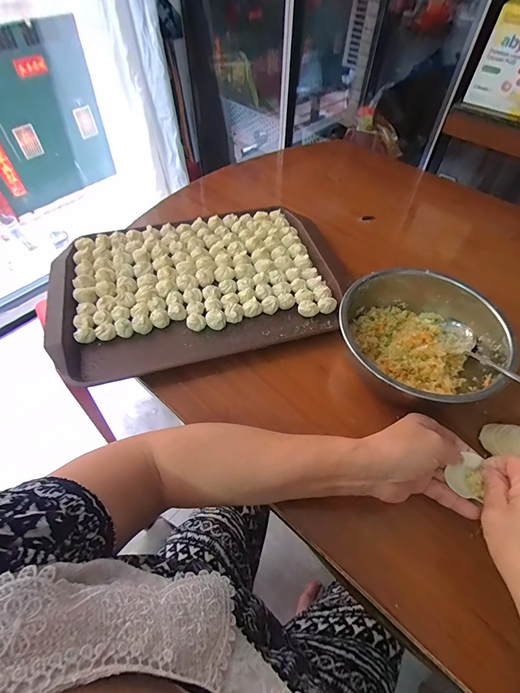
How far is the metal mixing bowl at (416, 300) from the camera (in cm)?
41.3
